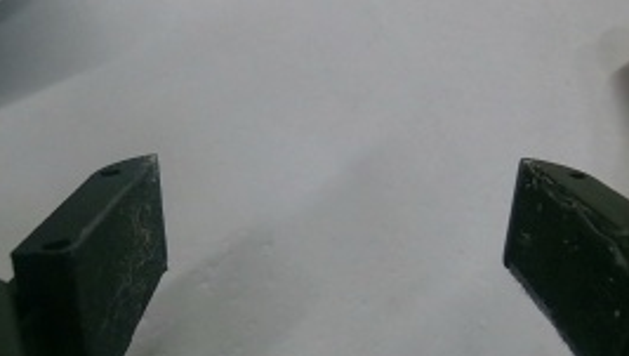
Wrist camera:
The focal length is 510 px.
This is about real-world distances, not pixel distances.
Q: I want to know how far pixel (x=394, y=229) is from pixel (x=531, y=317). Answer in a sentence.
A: That's roughly 4.6 centimetres.
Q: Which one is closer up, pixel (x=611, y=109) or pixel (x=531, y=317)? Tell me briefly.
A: Pixel (x=531, y=317), by the look of it.
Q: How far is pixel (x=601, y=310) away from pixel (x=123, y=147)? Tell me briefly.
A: Around 12.1 centimetres.
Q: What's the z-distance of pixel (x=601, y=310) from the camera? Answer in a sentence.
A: Its depth is about 7.9 centimetres.
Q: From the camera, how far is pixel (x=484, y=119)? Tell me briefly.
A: Maybe 17.5 centimetres.
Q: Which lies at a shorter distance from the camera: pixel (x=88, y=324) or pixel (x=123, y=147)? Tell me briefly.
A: Pixel (x=88, y=324), by the look of it.
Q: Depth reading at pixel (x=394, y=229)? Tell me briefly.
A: About 14.9 centimetres from the camera.
